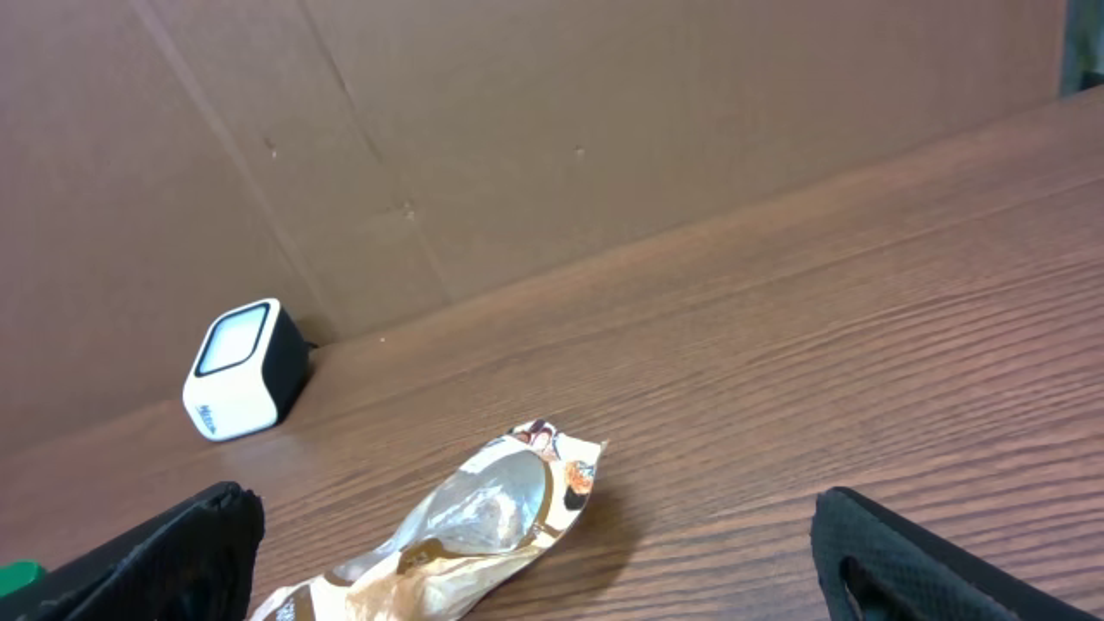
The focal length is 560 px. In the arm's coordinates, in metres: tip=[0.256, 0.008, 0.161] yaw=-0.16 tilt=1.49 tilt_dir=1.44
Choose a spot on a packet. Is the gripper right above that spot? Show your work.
Packet: pixel (501, 511)
Going straight down, the gripper lands: below the picture
Error right in the picture: about -0.071 m
Error up in the picture: about 0.123 m
Picture right, in the arm's axes = (cos(yaw), sin(yaw)) = (cos(-0.16), sin(-0.16)) = (0.987, -0.159)
Picture up, in the arm's axes = (-sin(yaw), cos(yaw)) = (0.159, 0.987)
Move = error right * picture right + error up * picture up = -0.071 * (0.987, -0.159) + 0.123 * (0.159, 0.987) = (-0.051, 0.133) m
New position = tip + move = (0.256, 0.008) + (-0.051, 0.133) = (0.205, 0.141) m
Distance to move = sqrt((-0.051)^2 + 0.133^2) = 0.142 m
Lined up (within 0.02 m)? 0.142 >= 0.02, so no
